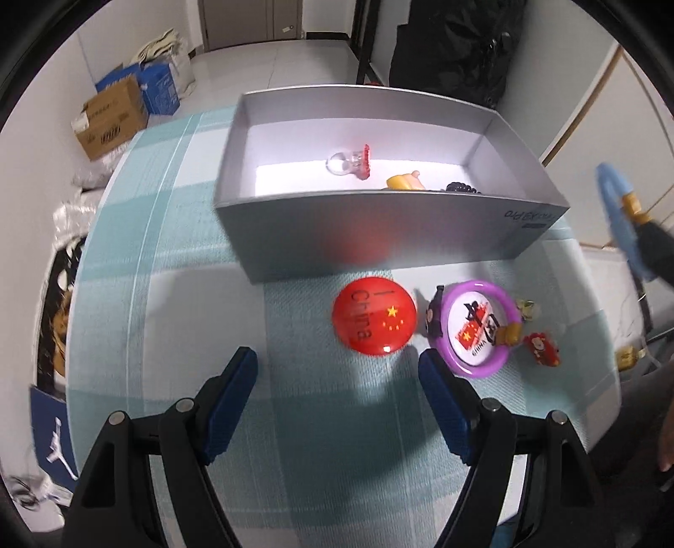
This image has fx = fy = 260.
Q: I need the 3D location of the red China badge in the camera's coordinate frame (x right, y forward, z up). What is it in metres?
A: [0.018, 0.126, -0.014]
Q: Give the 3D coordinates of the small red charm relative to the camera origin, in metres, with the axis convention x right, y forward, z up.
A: [0.126, 0.119, -0.037]
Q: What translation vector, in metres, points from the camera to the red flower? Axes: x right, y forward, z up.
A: [0.009, 0.165, 0.086]
